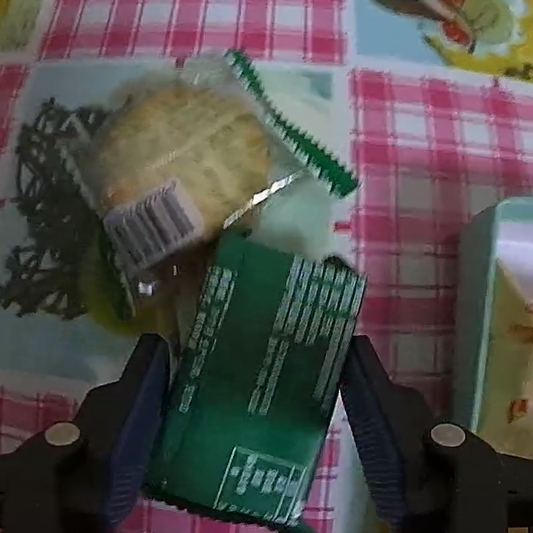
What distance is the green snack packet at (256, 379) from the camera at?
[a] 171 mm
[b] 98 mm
b
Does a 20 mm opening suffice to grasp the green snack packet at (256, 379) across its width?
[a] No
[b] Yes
a
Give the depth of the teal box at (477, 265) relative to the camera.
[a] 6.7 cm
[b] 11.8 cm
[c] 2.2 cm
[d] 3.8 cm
b
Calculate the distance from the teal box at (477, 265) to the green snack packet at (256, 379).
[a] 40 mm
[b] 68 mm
b
